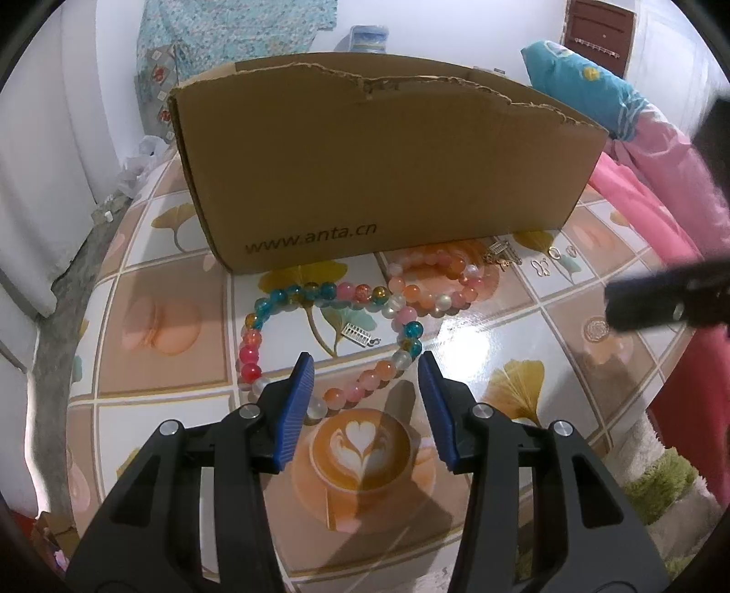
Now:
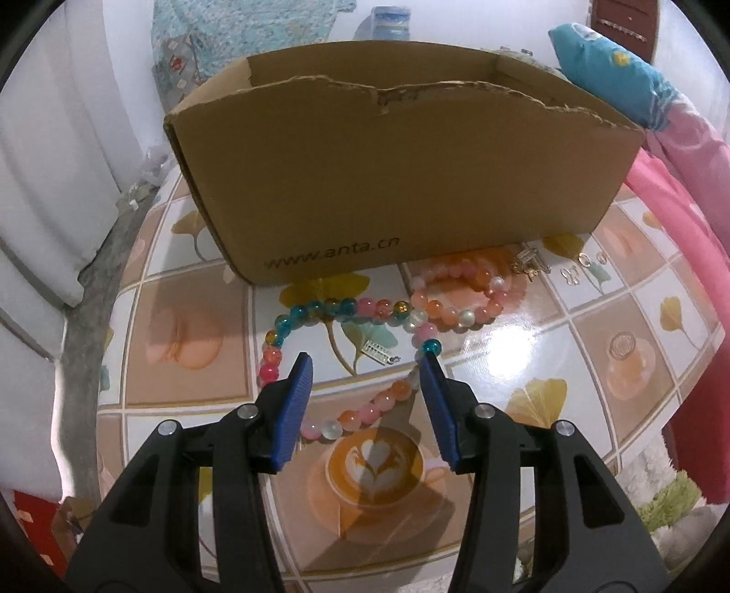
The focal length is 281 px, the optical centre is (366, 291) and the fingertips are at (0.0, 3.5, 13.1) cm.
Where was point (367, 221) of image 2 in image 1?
[347, 206]
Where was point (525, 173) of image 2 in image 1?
[495, 166]
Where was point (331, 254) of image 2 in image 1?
[311, 239]
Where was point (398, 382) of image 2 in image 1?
[382, 362]
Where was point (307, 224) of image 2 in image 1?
[291, 207]
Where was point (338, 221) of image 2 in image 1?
[320, 205]
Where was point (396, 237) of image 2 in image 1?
[374, 224]
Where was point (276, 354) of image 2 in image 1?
[255, 336]
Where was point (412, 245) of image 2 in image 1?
[389, 233]
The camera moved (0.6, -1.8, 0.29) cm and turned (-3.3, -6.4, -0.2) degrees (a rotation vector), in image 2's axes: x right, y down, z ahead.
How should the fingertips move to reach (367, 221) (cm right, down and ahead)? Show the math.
Same point in image 1: (347, 206)
Lens distortion: small
Corrected for the turn = (347, 206) rotated by (3.3, 6.4, 0.2) degrees = (379, 188)
Disparity in y = 188 - 221 = -33 px
Pixels from centre = 188 - 291 = -103 px
Depth = (focal length * move down - pixels from centre * move ahead) / disparity = (281 * (-1.8) - (-103) * 0.29) / (-33) = (-505.8 - (-29.87)) / (-33) = -475.93 / (-33) = 14.4 cm
Right of the camera = (x - centre x) * depth / focal length = (367 - 366) * 14.4 / 281 = 0.1 cm
Down from the camera = (y - centre y) * depth / focal length = (221 - 291) * 14.4 / 281 = -3.6 cm
From the fingertips = (right, down, depth) - fingertips = (0.1, -3.6, 14.4) - (0.0, 3.5, 13.1) = (0.1, -7.1, 1.3) cm
Between the fingers? no
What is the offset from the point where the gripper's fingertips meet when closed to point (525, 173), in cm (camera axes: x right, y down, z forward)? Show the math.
Same point in image 1: (495, 166)
Lens distortion: large, but it has little effect on this depth
Corrected for the turn = (495, 166) rotated by (3.3, 6.4, 0.2) degrees = (540, 138)
Disparity in y = 138 - 173 = -35 px
Pixels from centre = 138 - 291 = -153 px
Depth = (focal length * move down - pixels from centre * move ahead) / disparity = (281 * (-1.8) - (-153) * 0.29) / (-35) = (-505.8 - (-44.37)) / (-35) = -461.43 / (-35) = 13.2 cm
Right of the camera: about 9.1 cm
Down from the camera: about -6.8 cm
From the fingertips = (right, down, depth) - fingertips = (9.1, -6.8, 13.2) - (0.0, 3.5, 13.1) = (9.1, -10.3, 0.1) cm
Between the fingers? no
